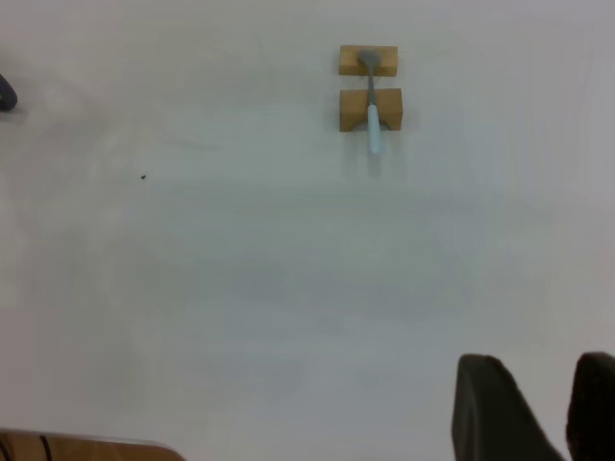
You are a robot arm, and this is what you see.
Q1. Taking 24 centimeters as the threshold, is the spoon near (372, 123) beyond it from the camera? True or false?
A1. true

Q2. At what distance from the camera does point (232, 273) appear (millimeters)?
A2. 520 millimeters

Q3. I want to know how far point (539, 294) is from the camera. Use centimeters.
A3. 50.8 centimeters

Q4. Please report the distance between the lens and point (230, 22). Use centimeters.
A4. 67.2 centimeters

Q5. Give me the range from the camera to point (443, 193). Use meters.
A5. 0.558 meters

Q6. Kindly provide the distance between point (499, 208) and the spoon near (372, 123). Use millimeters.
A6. 144 millimeters

